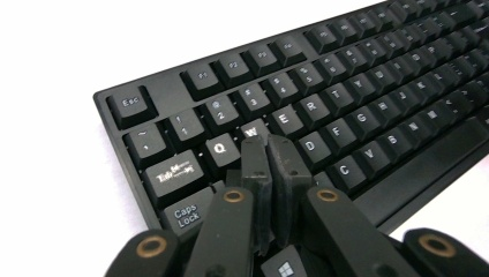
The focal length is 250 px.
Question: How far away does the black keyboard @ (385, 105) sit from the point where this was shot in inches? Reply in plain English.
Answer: The black keyboard @ (385, 105) sits 5.8 inches from the camera.

